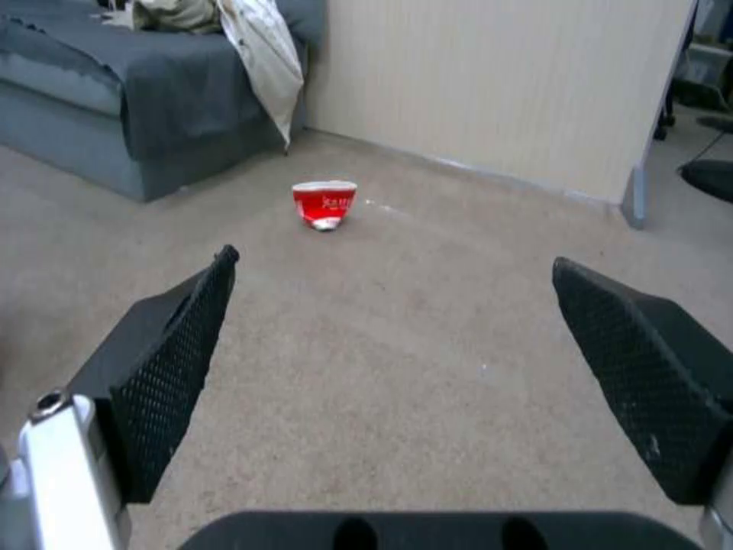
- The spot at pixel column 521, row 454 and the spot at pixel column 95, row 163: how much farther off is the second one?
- 51.4 centimetres
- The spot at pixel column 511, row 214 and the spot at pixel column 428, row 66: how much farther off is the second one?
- 21.3 centimetres
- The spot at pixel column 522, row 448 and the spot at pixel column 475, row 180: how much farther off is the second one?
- 75.2 centimetres
